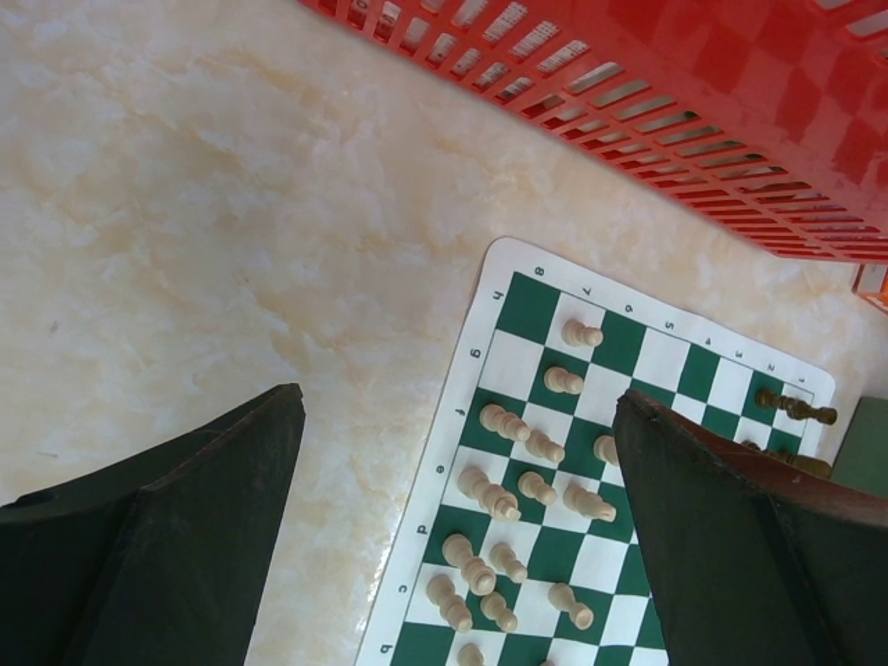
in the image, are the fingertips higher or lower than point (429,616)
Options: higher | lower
higher
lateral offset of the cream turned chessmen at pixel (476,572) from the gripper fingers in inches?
0.5 inches to the right
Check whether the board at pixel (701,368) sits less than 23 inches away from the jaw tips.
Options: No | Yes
Yes
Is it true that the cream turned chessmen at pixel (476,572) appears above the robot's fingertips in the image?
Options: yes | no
no
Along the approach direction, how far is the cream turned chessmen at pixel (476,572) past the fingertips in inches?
0.4 inches
